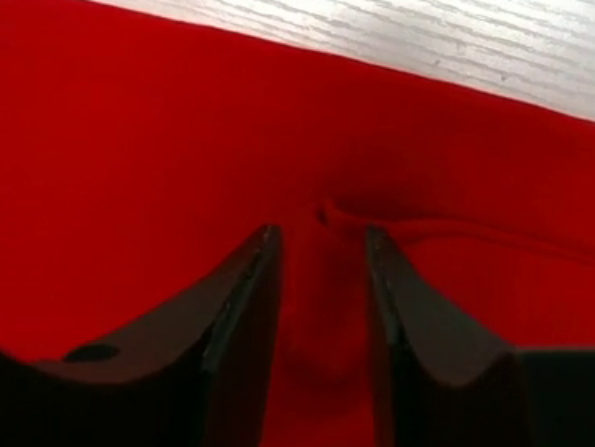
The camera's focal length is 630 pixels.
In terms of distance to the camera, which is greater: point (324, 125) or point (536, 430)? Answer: point (324, 125)
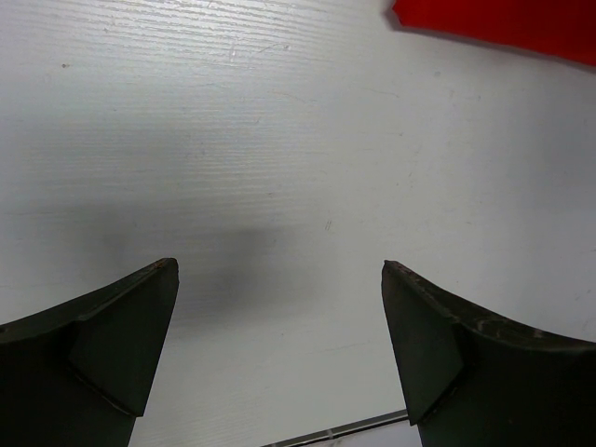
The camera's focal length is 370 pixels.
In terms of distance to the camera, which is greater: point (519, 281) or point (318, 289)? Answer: point (519, 281)
